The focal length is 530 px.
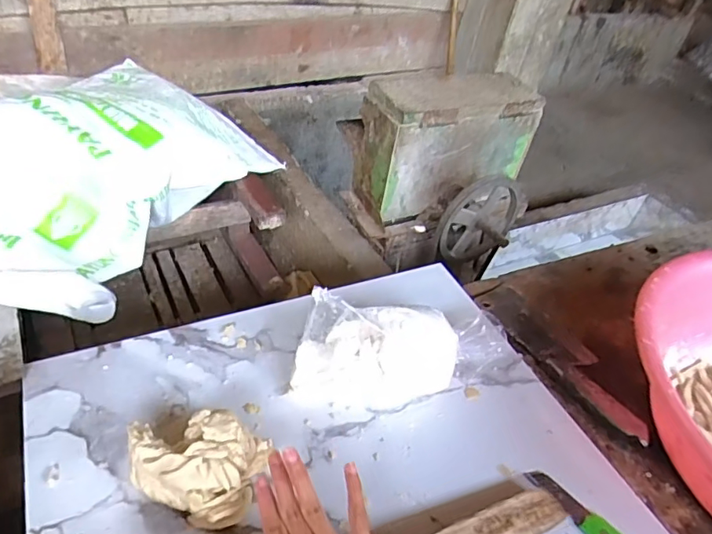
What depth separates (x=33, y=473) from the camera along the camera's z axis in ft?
1.465

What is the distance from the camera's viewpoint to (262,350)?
22.41 inches

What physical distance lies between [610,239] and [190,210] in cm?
189.1

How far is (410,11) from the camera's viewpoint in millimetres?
1750

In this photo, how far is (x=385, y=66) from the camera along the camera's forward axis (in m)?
1.821

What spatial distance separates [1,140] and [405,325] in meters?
0.742

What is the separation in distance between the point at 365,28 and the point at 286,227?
0.820 metres

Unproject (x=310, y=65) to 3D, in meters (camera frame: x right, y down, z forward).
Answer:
(-0.143, -0.632, 1.664)

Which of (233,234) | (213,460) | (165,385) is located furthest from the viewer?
(233,234)

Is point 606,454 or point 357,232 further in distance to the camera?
point 357,232

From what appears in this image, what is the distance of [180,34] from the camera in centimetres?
140.0

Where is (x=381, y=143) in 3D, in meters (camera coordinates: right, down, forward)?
(0.046, -0.228, 0.978)

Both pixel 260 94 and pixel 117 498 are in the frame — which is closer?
pixel 117 498

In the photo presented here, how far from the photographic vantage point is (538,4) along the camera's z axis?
1688 mm

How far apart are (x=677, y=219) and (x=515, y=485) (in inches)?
81.41

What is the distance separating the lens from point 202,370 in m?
0.544

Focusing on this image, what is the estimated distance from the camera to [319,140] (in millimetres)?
1771

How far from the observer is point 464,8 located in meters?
1.818

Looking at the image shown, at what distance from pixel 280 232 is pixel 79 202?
19.25 inches

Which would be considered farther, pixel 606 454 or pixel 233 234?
pixel 233 234

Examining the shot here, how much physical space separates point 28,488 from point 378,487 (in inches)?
11.53

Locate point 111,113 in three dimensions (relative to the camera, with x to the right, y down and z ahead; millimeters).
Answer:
(-427, -268, 926)

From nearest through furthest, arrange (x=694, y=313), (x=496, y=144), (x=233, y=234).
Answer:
(x=694, y=313)
(x=496, y=144)
(x=233, y=234)
